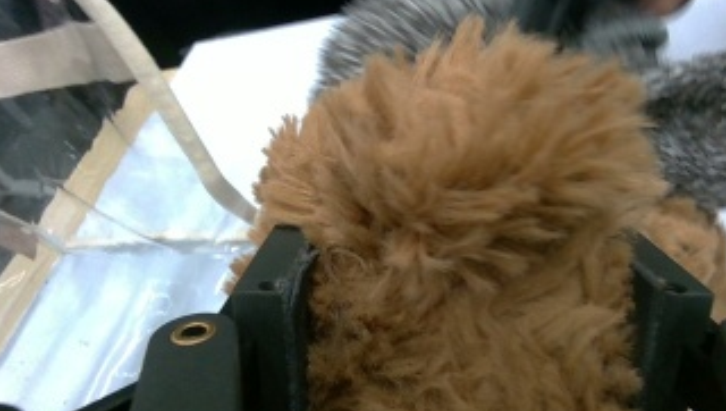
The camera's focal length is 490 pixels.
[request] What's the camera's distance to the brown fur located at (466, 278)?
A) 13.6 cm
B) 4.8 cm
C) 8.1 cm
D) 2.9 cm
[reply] C) 8.1 cm
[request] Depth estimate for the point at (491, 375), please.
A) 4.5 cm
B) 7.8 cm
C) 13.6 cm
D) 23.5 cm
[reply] B) 7.8 cm
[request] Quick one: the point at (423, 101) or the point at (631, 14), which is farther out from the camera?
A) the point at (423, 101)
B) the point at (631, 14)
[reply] B) the point at (631, 14)
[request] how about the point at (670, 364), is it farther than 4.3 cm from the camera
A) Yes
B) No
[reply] A) Yes
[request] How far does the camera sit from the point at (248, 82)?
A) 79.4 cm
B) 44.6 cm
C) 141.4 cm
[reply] B) 44.6 cm
